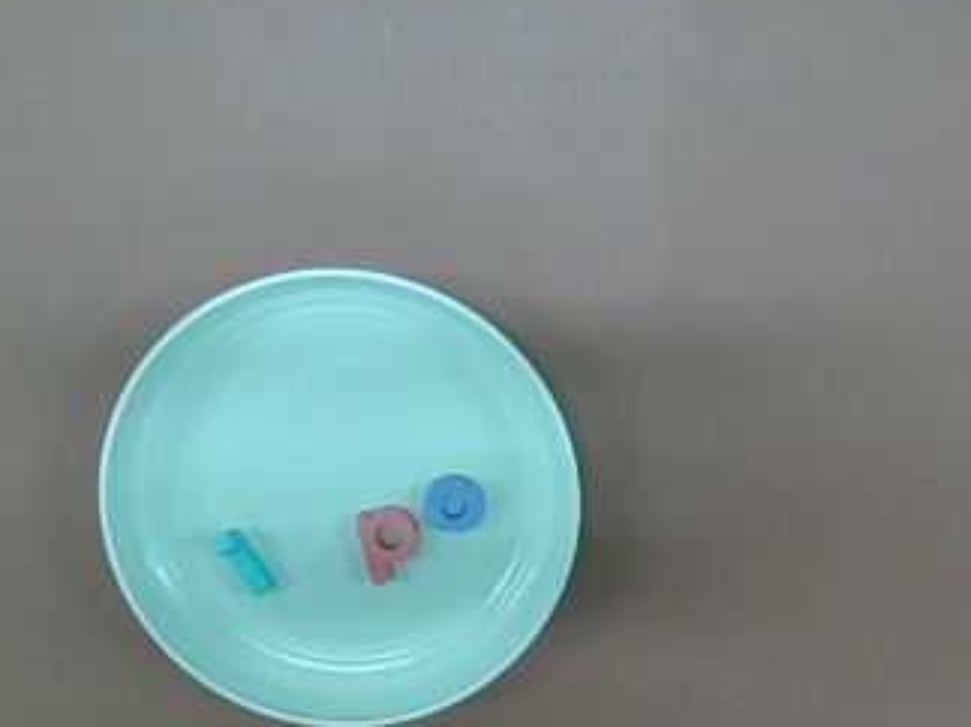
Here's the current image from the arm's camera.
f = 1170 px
Before I do anything, I need to know how wide the green plate is. Roughly is fine. 20 centimetres
